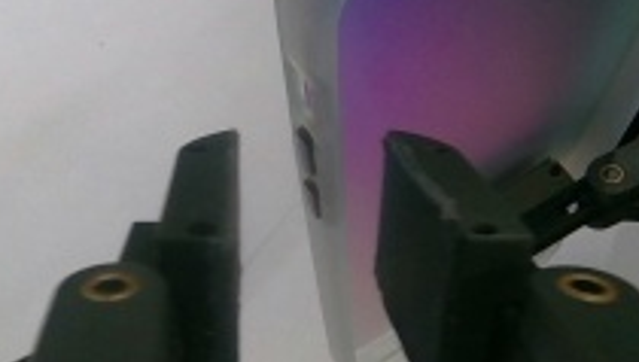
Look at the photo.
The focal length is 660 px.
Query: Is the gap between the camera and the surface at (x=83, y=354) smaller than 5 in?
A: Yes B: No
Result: A
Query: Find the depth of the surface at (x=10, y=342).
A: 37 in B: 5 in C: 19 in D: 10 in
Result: D
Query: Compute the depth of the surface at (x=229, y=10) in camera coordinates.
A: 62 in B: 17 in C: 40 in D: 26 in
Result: B
